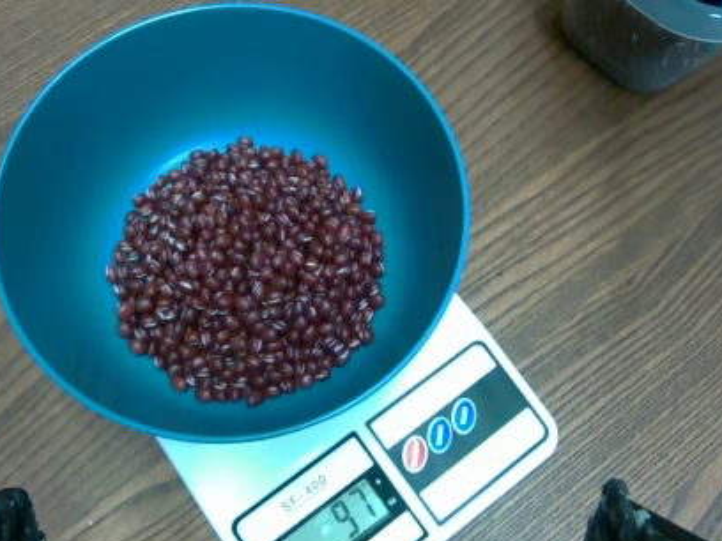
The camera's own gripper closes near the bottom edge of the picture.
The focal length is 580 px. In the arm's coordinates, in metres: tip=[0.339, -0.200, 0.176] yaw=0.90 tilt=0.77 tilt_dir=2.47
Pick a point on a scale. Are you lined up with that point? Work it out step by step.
Scale: pixel (331, 501)
Spot straight below the gripper: (315, 513)
Error right in the picture ≈ 0.007 m
Error up in the picture ≈ 0.006 m
Picture right, in the arm's axes = (cos(yaw), sin(yaw)) = (cos(0.90), sin(0.90)) = (0.622, 0.783)
Picture up, in the arm's axes = (-sin(yaw), cos(yaw)) = (-0.783, 0.622)
Move = error right * picture right + error up * picture up = 0.007 * (0.622, 0.783) + 0.006 * (-0.783, 0.622) = (0.000, 0.009) m
Target = tip + move = (0.339, -0.200) + (0.000, 0.009) = (0.339, -0.191) m
Length of the move = sqrt(0.000^2 + 0.009^2) = 0.009 m
Lined up (within 0.02 m)? 0.009 < 0.02, so yes
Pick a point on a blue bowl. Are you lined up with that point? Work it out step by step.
Blue bowl: pixel (215, 73)
Spot straight below the gripper: (315, 513)
Error right in the picture ≈ -0.045 m
Error up in the picture ≈ 0.180 m
Picture right, in the arm's axes = (cos(yaw), sin(yaw)) = (cos(0.90), sin(0.90)) = (0.622, 0.783)
Picture up, in the arm's axes = (-sin(yaw), cos(yaw)) = (-0.783, 0.622)
Move = error right * picture right + error up * picture up = -0.045 * (0.622, 0.783) + 0.180 * (-0.783, 0.622) = (-0.169, 0.077) m
Target = tip + move = (0.339, -0.200) + (-0.169, 0.077) = (0.170, -0.123) m
Length of the move = sqrt((-0.169)^2 + 0.077^2) = 0.186 m
Lined up (within 0.02 m)? 0.186 >= 0.02, so no
